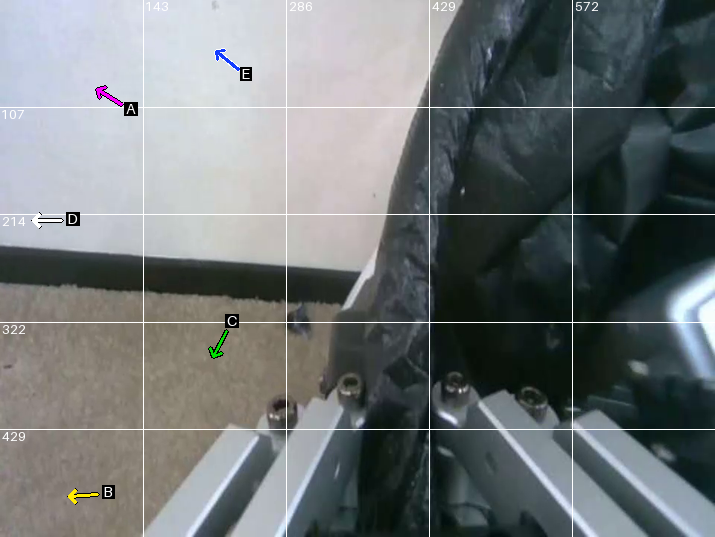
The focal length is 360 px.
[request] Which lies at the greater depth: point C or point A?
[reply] point C
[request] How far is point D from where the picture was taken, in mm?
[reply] approx. 491 millimeters
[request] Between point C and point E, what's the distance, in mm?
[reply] approx. 310 millimeters
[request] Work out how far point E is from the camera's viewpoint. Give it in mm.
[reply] approx. 382 millimeters
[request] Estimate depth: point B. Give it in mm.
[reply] approx. 411 millimeters
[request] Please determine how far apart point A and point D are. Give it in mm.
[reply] approx. 208 millimeters
